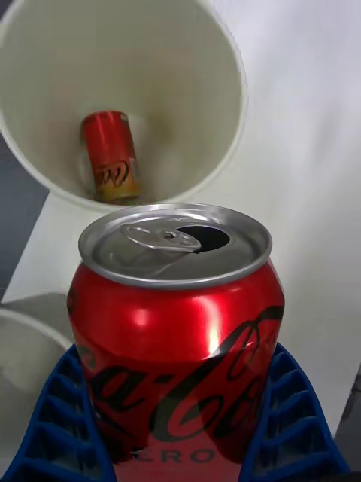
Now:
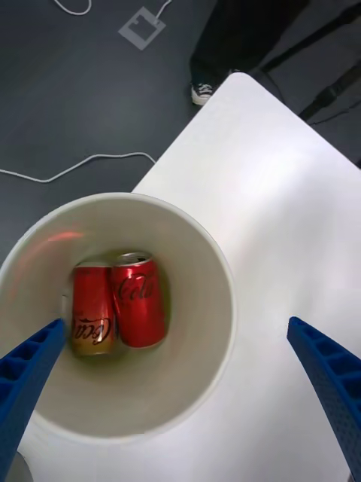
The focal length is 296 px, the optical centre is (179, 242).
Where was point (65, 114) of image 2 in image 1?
hidden
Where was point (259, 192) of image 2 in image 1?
[254, 19]
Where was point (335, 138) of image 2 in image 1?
out of view
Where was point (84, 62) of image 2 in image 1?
out of view
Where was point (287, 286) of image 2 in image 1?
[299, 118]
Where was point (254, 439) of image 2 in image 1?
[286, 266]
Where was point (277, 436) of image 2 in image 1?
[308, 260]
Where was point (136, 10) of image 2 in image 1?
out of view
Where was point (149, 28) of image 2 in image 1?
out of view
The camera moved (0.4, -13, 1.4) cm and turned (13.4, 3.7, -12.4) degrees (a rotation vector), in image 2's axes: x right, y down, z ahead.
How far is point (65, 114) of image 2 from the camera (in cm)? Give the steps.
Match in image 1: hidden, so can't triangulate
Depth ≈ 131.5 cm
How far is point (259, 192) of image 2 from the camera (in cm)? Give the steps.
Match in image 1: (254, 19)
Lens distortion: small
With the camera's turn undone = (254, 19) rotated by (-13.4, -3.7, 12.4) degrees = (259, 130)
Shift in y = 130 − 192 = -62 px
Pixels from centre = 130 − 242 = -112 px
Depth = (focal length × move down − pixels from centre × move ahead) ÷ shift = (296 × (-13) − (-112) × 1.4) ÷ (-62) = (-3848 − (-156.8)) ÷ (-62) = -3691.2 ÷ (-62) = 59.5 cm
